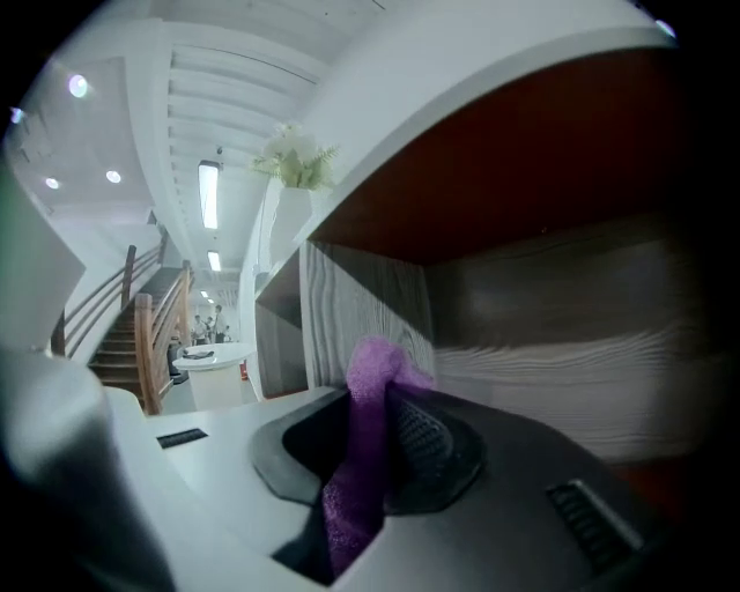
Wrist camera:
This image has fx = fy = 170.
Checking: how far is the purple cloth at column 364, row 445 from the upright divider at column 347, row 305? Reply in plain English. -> approx 8.9cm
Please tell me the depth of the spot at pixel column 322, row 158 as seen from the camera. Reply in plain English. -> Roughly 26.9cm.
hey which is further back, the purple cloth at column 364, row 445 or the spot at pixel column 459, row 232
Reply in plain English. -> The spot at pixel column 459, row 232 is further.
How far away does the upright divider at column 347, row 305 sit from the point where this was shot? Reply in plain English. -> Approximately 11.6cm.
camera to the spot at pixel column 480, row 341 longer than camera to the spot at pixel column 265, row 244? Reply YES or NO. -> NO
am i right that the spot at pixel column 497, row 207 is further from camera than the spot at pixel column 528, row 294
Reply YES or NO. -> NO
